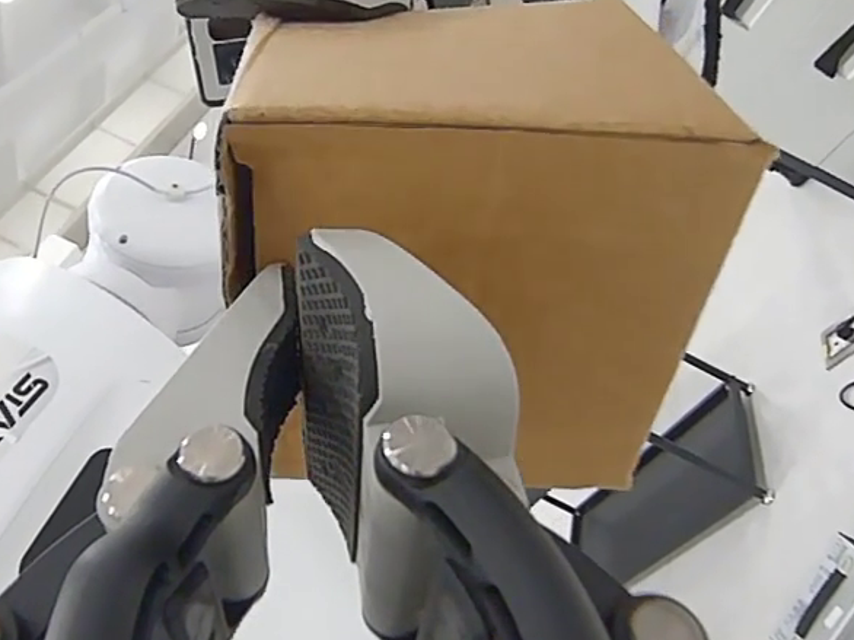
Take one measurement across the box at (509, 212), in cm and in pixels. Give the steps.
True size ≈ 9.2 cm
Edges: (235, 89), (706, 300)
Size in pixels = √((706 - 235)² + (300 - 89)²) = 516 px
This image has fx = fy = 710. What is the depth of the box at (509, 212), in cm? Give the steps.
Depth = focal length × true size / size in pixels = 710 × 9.2 / 516 = 12.7 cm
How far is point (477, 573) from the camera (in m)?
0.073
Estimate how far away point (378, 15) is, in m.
0.160
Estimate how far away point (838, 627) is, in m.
1.171
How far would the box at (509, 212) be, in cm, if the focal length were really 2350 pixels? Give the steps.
Depth = focal length × true size / size in pixels = 2350 × 9.2 / 516 = 41.9 cm
